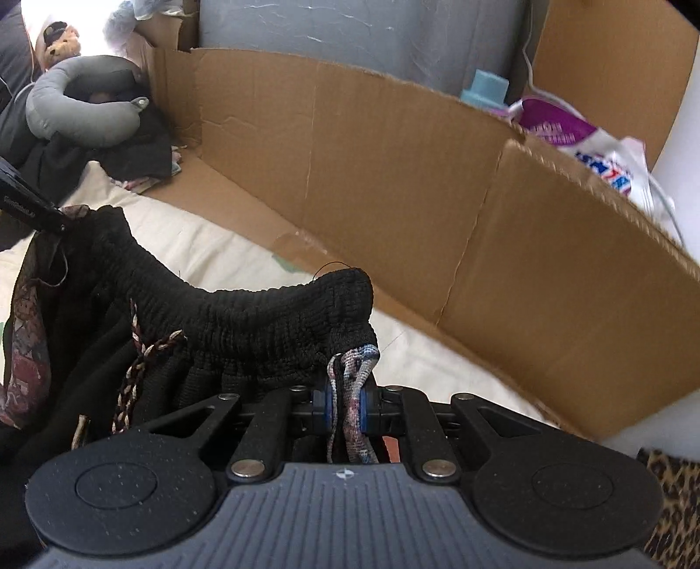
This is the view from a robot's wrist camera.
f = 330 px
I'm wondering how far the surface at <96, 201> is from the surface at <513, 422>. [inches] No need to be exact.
~21 inches.

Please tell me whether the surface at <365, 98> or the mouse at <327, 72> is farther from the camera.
No mouse in view.

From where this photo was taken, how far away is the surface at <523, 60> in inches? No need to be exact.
~14 inches.

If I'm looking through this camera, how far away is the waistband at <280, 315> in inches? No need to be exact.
~6 inches.

